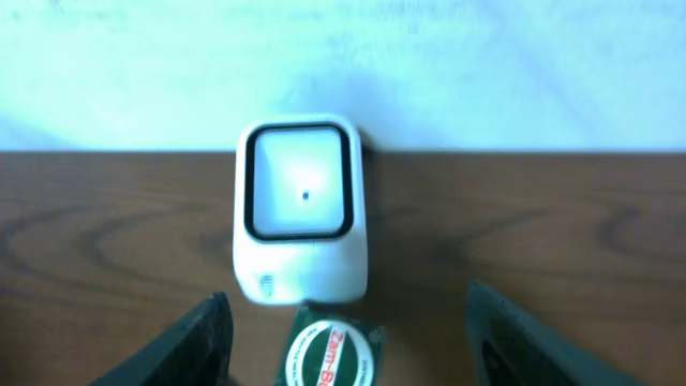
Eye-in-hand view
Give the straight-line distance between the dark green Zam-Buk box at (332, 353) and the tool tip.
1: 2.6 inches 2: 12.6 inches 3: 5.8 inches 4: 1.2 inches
3
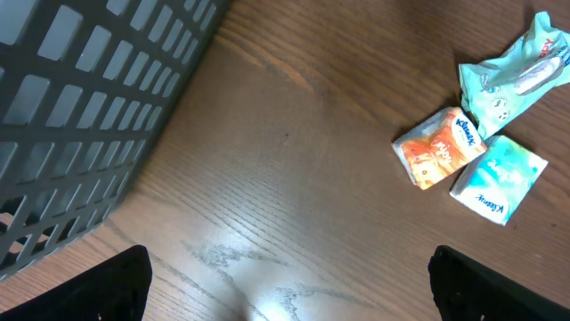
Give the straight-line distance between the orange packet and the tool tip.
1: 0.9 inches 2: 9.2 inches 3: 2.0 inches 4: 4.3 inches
2
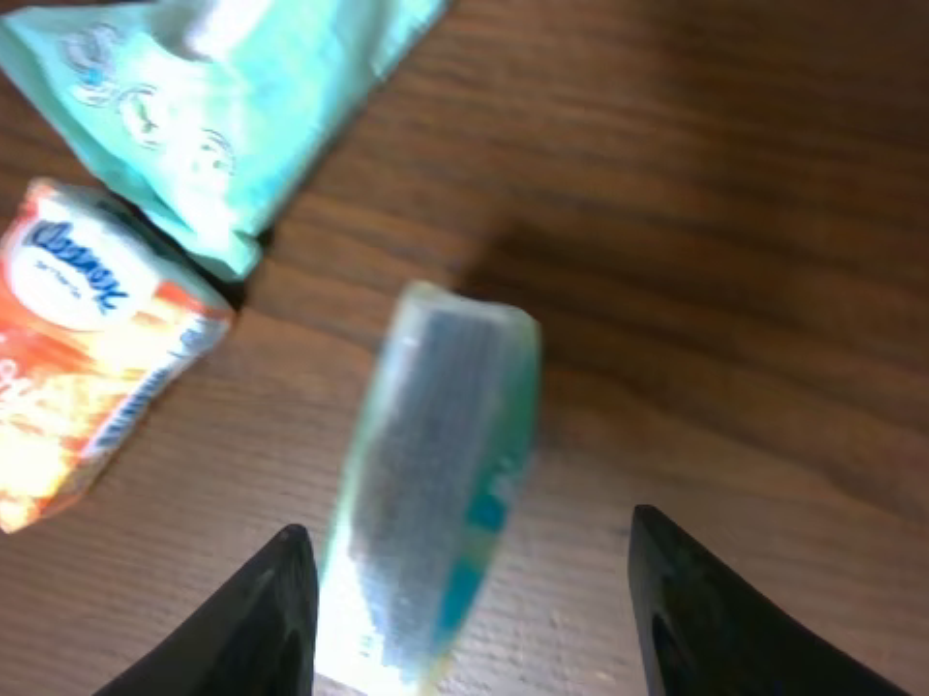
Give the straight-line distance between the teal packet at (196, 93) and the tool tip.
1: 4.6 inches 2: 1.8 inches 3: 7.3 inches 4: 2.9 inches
1
